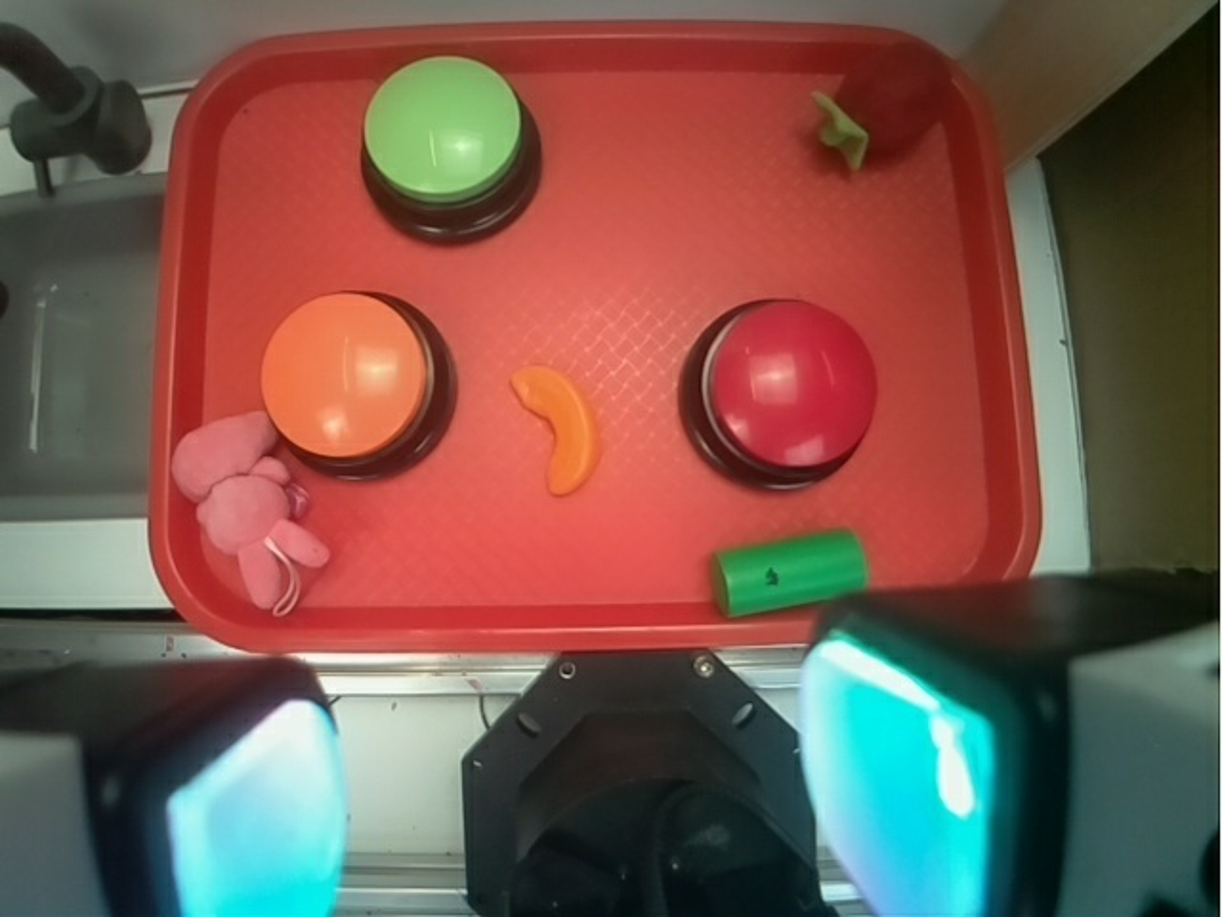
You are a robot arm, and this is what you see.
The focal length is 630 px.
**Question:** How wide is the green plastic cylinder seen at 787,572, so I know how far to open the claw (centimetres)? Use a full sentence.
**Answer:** The real width of the green plastic cylinder seen at 787,572 is roughly 2.9cm.

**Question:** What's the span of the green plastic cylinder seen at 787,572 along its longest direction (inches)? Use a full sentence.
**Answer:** Lengthwise, the green plastic cylinder seen at 787,572 comes in at around 2.6in.

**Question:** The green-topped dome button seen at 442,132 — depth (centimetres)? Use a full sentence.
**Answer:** In this image, the depth of the green-topped dome button seen at 442,132 is roughly 27.5cm.

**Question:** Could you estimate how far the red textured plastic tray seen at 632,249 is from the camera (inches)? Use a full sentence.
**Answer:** From where the picture was taken, the red textured plastic tray seen at 632,249 is about 12.0in away.

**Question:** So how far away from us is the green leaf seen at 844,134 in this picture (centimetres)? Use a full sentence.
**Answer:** The green leaf seen at 844,134 lies at roughly 28.6cm from the camera.

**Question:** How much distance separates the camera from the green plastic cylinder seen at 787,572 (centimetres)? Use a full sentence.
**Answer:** The green plastic cylinder seen at 787,572 appears at a camera distance of 26.4cm.

